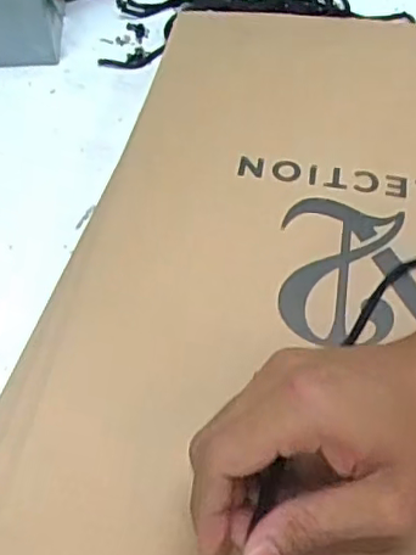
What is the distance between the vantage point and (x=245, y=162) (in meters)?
0.42

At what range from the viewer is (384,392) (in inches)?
10.26

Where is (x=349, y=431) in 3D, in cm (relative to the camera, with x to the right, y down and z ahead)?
(5.3, 5.7, 25.4)

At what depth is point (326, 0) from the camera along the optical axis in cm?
61.7

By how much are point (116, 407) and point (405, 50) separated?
1.032 ft

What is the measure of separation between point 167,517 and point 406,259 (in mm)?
191

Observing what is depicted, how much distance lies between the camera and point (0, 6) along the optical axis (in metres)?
0.54

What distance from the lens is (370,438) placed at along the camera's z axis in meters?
0.25

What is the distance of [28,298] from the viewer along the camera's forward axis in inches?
17.27

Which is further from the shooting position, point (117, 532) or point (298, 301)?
point (298, 301)

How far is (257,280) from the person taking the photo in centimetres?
38.8

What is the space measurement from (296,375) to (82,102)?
361mm

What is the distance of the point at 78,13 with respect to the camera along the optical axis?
0.62m

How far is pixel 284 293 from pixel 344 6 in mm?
352

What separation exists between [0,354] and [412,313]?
241 millimetres

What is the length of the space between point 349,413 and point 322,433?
0.01 meters

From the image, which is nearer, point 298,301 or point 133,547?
point 133,547

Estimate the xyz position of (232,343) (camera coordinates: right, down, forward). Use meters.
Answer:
(0.014, 0.035, 0.368)

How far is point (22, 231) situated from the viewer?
1.541ft

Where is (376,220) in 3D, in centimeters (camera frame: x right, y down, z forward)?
(10.0, -3.4, 39.9)
